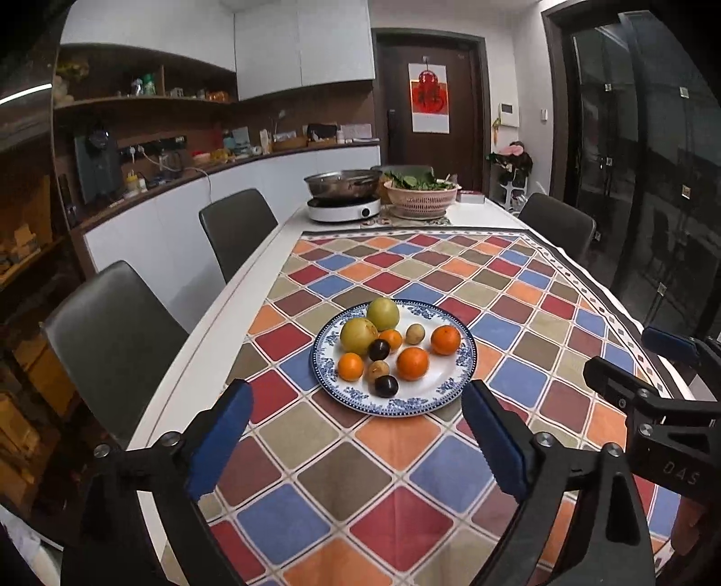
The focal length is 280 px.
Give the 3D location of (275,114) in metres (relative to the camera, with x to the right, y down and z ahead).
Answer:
(-0.661, -1.547, 1.775)

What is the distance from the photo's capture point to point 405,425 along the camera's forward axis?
0.895 feet

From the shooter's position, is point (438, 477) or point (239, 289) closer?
point (438, 477)

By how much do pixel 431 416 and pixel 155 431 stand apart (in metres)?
0.346

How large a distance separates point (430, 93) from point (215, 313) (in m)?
2.427

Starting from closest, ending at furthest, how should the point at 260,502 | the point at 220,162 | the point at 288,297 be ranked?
the point at 260,502 → the point at 288,297 → the point at 220,162

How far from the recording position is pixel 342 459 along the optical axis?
0.806 feet

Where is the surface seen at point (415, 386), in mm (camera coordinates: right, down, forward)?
(68, 94, 311)

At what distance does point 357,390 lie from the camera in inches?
12.12

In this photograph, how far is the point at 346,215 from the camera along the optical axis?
0.814 metres

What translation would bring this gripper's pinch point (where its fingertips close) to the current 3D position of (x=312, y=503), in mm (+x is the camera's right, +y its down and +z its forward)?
(-41, 146, 74)

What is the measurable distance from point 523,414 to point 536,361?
0.098 metres

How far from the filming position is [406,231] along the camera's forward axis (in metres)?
0.751

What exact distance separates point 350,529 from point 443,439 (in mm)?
131

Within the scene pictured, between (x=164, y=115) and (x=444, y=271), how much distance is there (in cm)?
183.1

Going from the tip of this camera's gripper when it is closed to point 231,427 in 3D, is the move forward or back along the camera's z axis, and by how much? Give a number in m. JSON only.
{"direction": "back", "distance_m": 0.042}

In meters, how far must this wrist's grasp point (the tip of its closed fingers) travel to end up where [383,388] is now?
0.174

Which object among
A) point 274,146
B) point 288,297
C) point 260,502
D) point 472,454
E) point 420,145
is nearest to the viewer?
point 260,502

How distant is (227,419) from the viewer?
0.285 ft

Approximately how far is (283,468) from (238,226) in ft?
2.802

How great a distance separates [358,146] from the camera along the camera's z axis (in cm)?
174.0

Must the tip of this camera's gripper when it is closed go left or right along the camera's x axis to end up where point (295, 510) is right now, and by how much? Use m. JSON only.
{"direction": "left", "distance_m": 0.056}

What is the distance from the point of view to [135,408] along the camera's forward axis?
20.44 inches

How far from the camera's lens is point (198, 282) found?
1.109m

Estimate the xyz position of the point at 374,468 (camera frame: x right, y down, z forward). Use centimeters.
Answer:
(1.7, 15.6, 23.5)

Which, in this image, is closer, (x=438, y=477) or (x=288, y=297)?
(x=438, y=477)

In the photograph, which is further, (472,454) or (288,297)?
(288,297)
